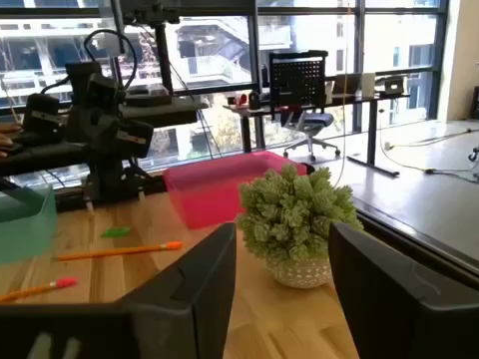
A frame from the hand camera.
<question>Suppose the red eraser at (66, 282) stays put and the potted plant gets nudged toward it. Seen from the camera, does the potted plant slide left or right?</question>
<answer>Left</answer>
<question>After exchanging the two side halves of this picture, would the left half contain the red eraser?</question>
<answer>No</answer>
